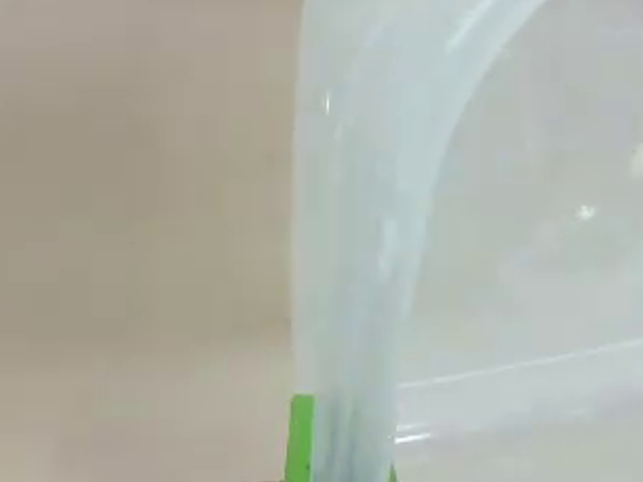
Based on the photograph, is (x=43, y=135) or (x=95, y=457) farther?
(x=95, y=457)

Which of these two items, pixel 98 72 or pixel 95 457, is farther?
pixel 95 457

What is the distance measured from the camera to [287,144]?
372mm

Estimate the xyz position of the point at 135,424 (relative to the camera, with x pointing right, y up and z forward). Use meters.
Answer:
(-0.103, -0.102, 0.409)

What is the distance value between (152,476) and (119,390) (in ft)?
0.205

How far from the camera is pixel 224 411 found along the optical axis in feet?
1.369

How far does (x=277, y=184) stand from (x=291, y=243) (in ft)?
0.107

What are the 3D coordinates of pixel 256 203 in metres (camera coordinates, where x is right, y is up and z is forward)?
(-0.032, 0.019, 0.379)

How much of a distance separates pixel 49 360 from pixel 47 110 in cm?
13.3

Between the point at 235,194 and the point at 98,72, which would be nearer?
the point at 98,72

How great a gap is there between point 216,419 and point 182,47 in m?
0.205

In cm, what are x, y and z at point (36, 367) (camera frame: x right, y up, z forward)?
(-15.1, -6.7, 38.3)

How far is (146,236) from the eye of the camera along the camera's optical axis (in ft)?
1.224

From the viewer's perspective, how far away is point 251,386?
41.5 centimetres

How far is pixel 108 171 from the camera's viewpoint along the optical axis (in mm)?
357

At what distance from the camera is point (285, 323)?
15.97 inches

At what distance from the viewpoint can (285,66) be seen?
1.177 ft

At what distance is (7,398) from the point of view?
386 millimetres

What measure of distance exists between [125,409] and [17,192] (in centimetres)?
13.4

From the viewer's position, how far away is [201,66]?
35.0cm

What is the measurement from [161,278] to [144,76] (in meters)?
0.103
